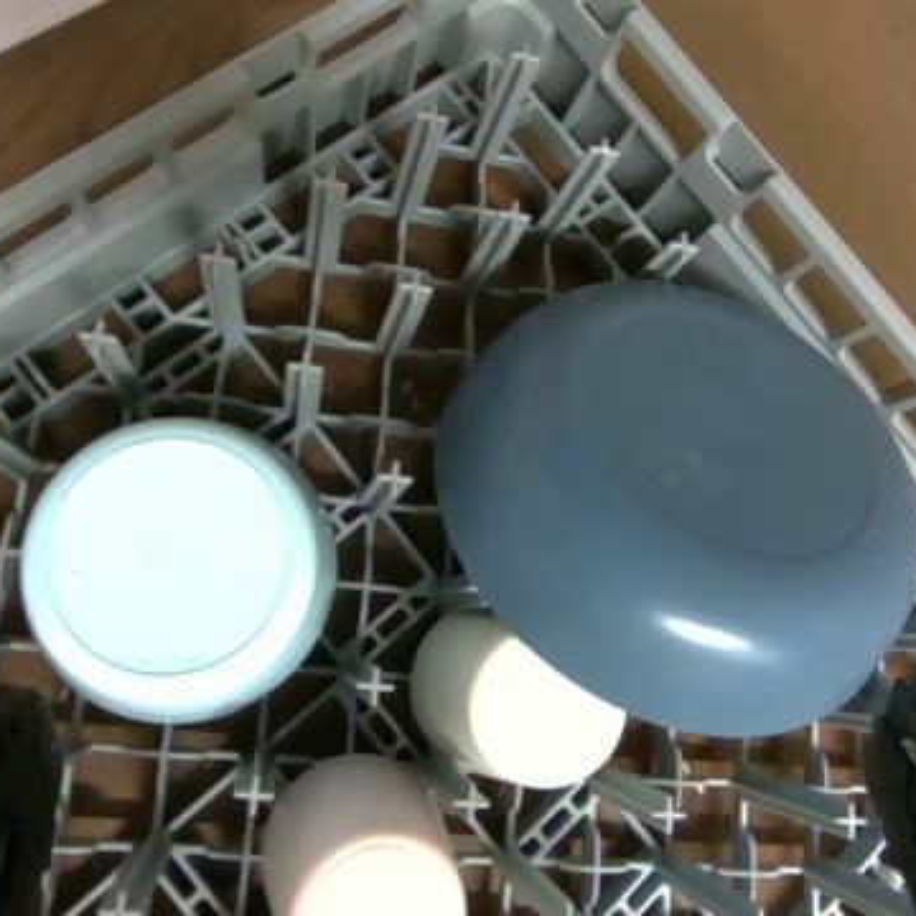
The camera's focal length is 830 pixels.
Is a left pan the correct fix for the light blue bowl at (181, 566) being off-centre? Yes
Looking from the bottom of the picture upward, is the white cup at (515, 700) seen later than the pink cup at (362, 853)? Yes
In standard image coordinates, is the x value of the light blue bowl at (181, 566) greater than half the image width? No
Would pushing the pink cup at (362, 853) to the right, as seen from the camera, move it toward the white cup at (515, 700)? Yes
